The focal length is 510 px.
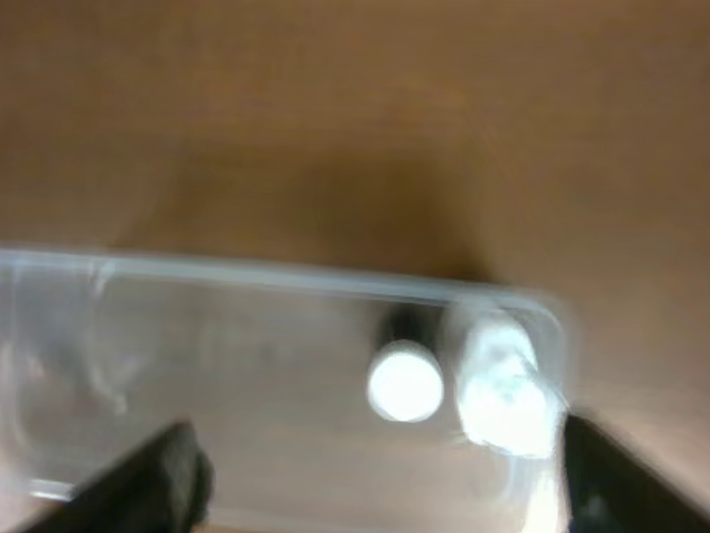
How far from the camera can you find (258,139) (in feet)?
1.117

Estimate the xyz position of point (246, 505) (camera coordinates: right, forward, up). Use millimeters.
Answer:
(-80, 371, -176)

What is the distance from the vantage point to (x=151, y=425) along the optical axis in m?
0.372

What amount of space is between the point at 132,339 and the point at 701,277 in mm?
388

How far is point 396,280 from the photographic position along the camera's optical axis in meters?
0.340

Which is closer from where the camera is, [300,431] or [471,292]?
[471,292]

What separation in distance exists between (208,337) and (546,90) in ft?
0.920

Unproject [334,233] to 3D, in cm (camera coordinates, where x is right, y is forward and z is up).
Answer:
(-1.4, 34.1, 2.2)

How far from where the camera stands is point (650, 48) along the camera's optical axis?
30.8 centimetres

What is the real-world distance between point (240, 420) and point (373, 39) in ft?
0.910

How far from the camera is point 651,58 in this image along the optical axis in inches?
12.16

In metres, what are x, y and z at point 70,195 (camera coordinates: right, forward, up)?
(-0.203, 0.359, 0.051)

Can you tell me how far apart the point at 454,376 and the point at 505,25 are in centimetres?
23.1

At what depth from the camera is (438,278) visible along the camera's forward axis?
337 mm

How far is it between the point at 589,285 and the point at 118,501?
0.321 metres

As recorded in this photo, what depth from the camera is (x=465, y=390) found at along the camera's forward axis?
24.1 cm

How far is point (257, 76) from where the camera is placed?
1.103 ft

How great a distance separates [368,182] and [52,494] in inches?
13.39

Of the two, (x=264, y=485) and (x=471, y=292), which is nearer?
(x=471, y=292)

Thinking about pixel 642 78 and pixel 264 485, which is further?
pixel 264 485

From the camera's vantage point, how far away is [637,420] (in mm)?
333
